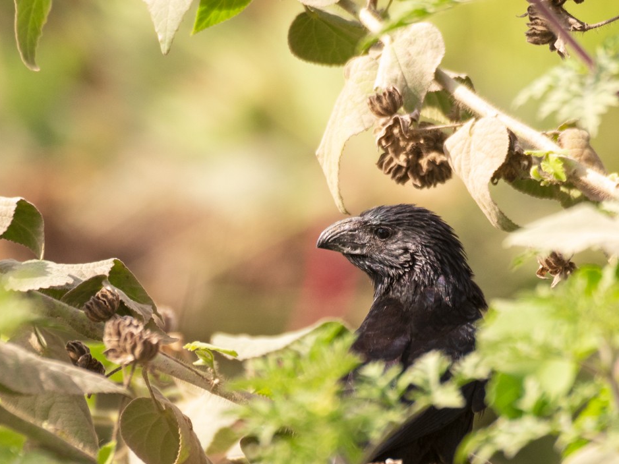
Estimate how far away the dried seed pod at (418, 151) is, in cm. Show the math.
Opposite edges: (376, 165), (450, 166)
Physical size ≈ 3.6 cm
Size in pixels = sqrt((450 - 376)^2 + (166 - 165)^2) = 74 px
Focal length ≈ 17030 px
Distance from the camera = focal length * physical size / size in pixels = 17030 * 3.6 / 74 = 828.5 cm
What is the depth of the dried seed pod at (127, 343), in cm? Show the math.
Opposite edges: (102, 340), (159, 340)
Physical size ≈ 2.3 cm
Size in pixels = 159 - 102 = 57 px
Distance from the camera = focal length * physical size / size in pixels = 17030 * 2.3 / 57 = 687.2 cm
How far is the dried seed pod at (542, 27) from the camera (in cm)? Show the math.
Opposite edges: (527, 8), (554, 50)
Physical size ≈ 2.5 cm
Size in pixels = sqrt((554 - 527)^2 + (50 - 8)^2) = 50 px
Distance from the camera = focal length * physical size / size in pixels = 17030 * 2.5 / 50 = 851.5 cm
